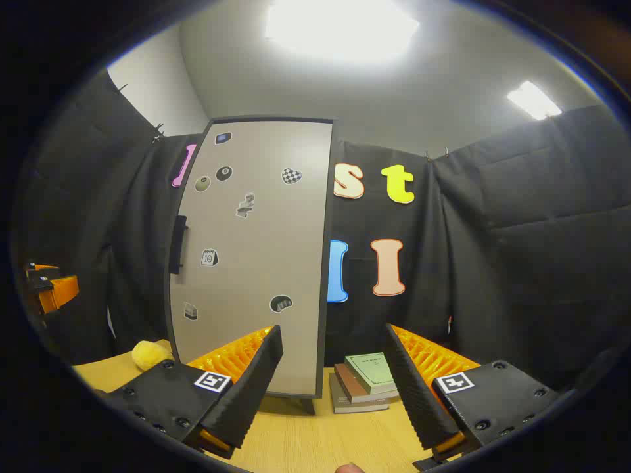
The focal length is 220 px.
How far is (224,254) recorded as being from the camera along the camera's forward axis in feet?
1.42

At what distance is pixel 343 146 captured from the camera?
1142 mm

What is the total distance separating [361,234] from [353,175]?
1.225 ft

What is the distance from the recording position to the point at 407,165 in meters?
1.10

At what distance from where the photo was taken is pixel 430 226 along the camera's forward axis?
36.11 inches

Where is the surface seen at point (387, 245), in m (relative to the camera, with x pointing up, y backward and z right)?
(-0.050, -1.019, 0.363)

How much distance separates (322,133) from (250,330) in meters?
0.57

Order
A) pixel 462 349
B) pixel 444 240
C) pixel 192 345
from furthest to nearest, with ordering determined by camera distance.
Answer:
pixel 444 240 > pixel 462 349 > pixel 192 345

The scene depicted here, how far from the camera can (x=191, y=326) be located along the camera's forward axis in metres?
0.40

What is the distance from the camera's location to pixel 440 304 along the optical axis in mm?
783

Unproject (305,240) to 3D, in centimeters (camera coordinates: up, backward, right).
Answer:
(-1.0, -43.8, -2.0)

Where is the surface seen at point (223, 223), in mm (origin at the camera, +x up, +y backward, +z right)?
(35, -446, -211)

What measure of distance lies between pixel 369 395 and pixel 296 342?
0.35m

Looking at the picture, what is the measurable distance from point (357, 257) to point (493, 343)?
796 millimetres

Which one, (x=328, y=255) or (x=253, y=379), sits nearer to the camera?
(x=253, y=379)

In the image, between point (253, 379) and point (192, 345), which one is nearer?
point (253, 379)

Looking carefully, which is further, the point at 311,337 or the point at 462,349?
the point at 462,349

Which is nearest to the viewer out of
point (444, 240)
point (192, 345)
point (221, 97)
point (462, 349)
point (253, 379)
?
point (253, 379)

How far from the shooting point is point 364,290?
1.00 m

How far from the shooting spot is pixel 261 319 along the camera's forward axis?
1.352 ft

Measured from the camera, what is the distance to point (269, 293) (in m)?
0.42

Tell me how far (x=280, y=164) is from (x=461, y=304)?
2.859 ft

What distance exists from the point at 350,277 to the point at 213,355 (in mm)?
973
